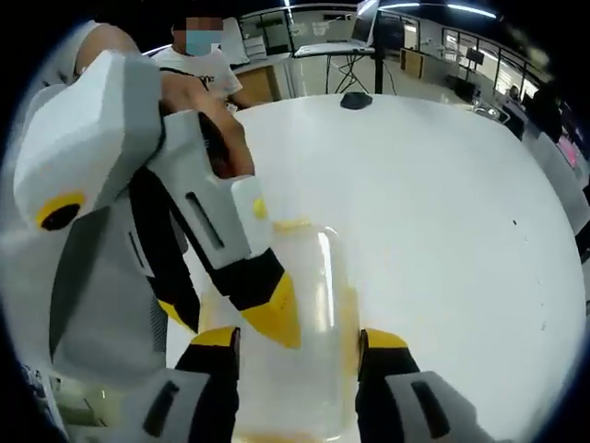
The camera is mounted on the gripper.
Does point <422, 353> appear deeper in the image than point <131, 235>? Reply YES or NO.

YES.

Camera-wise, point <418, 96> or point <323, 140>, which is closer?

point <323, 140>

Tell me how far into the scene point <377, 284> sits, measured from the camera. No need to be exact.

194 millimetres.

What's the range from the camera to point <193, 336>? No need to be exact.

193 millimetres.

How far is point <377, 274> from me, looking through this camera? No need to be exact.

Depth: 199 millimetres.

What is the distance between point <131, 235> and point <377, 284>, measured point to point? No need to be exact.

I get 227 millimetres.

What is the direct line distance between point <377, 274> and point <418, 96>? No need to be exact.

My estimate is 3569 millimetres.

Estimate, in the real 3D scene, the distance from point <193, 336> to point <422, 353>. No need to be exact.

Best guess: 266 millimetres.

